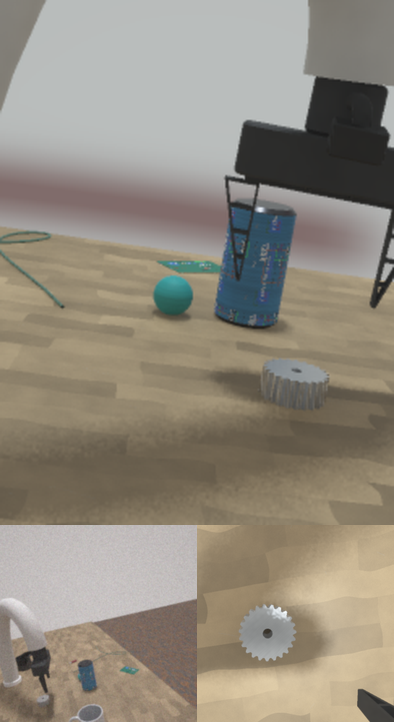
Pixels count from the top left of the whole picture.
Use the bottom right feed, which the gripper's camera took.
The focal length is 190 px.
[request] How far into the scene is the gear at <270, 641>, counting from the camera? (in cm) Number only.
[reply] 17
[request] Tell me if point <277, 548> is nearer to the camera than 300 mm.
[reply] Yes.
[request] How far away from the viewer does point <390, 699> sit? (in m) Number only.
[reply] 0.23
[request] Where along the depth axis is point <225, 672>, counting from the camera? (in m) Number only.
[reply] 0.19
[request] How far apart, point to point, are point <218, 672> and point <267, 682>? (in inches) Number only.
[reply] 2
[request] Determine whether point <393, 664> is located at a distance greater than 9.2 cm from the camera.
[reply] Yes.
